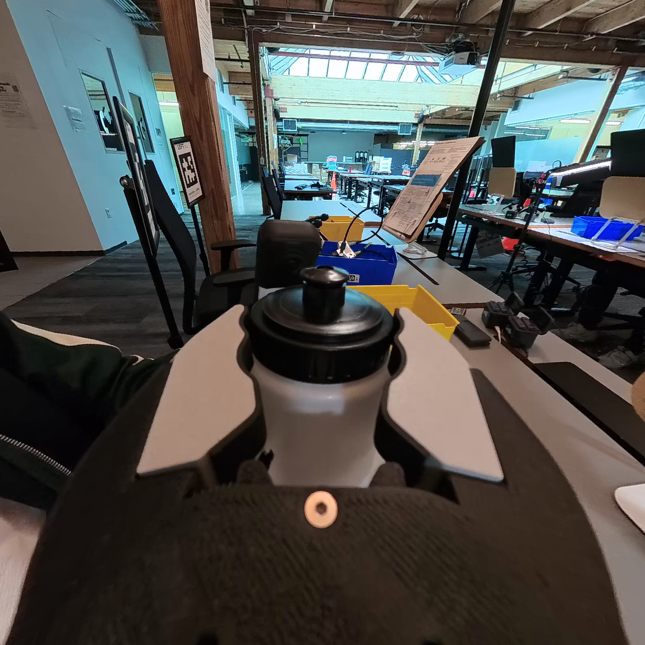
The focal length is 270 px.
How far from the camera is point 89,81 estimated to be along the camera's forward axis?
3326 mm

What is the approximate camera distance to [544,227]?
2039 mm

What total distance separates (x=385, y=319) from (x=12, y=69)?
453.3 centimetres

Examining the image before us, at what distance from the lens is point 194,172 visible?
58.92 inches

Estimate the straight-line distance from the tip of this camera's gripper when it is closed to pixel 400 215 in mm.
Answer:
1310

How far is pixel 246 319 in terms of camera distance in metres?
0.12

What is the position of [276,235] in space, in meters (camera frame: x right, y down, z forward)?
(-0.031, -0.058, 0.182)

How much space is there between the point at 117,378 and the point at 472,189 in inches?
184.12

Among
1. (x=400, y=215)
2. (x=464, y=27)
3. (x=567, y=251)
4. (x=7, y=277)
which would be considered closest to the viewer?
(x=400, y=215)

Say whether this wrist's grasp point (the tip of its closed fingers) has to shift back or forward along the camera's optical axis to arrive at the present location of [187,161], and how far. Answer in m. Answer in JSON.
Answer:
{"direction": "forward", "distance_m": 1.260}

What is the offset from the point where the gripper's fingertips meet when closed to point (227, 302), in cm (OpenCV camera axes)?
(-39.0, -7.5, 97.2)

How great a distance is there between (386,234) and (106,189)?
3.95m

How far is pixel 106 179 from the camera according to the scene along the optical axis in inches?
141.16

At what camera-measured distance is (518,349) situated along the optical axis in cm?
66.9

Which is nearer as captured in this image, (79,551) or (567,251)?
(79,551)

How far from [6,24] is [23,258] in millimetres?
2248

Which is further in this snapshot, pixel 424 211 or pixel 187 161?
pixel 187 161

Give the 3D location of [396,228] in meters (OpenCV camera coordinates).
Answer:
(0.350, -0.444, 1.279)

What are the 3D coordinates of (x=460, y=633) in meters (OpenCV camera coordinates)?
(0.019, 0.043, 0.038)

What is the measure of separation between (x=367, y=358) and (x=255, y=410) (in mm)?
53

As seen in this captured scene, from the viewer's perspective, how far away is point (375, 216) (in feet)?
6.93

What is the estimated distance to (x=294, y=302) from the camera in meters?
0.12

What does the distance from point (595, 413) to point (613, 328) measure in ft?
6.96

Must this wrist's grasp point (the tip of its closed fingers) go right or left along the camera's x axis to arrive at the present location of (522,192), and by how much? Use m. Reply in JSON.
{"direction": "right", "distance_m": 2.979}

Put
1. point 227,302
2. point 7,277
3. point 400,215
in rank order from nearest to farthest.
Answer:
point 227,302
point 400,215
point 7,277

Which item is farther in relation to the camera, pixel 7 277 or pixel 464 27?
pixel 464 27

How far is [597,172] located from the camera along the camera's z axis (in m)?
1.65
